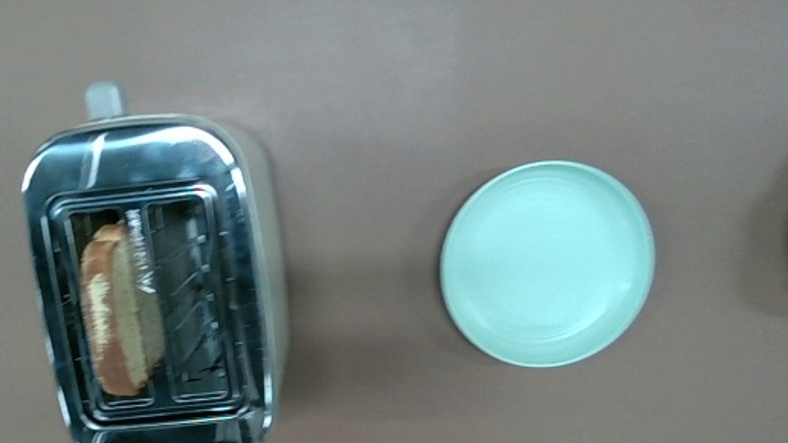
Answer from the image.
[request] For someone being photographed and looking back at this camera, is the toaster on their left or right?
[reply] right
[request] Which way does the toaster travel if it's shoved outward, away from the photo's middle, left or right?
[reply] left
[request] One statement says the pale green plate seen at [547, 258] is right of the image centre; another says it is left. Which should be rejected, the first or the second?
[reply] the second
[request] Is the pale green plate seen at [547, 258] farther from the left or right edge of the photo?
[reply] left
